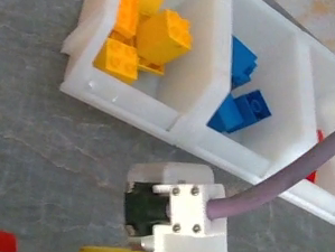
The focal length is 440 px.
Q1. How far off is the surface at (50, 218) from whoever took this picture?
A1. Around 12.9 in.

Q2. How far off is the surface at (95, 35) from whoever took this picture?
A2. Around 13.0 in.

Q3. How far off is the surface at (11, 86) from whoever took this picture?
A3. Around 13.5 in.

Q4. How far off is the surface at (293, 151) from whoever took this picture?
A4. Around 18.0 in.

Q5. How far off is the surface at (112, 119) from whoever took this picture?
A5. Around 15.8 in.

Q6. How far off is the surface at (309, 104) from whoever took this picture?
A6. Around 18.6 in.

